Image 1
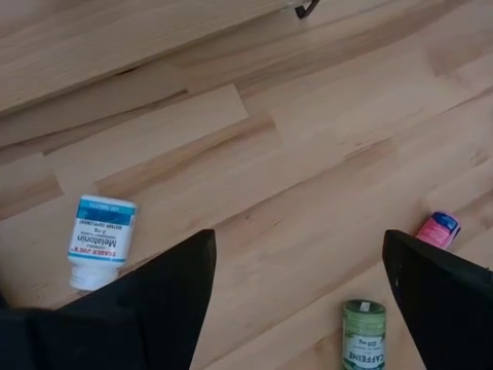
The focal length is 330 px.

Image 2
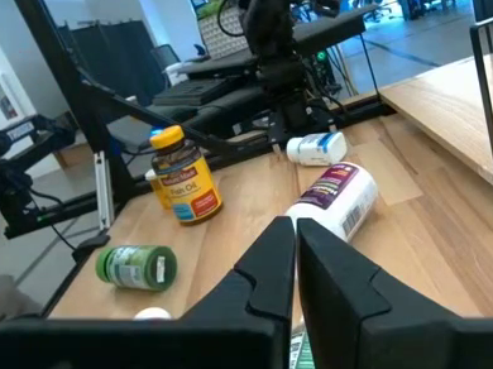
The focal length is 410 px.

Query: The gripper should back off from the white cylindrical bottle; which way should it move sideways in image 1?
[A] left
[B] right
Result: B
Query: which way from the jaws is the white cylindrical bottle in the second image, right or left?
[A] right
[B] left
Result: A
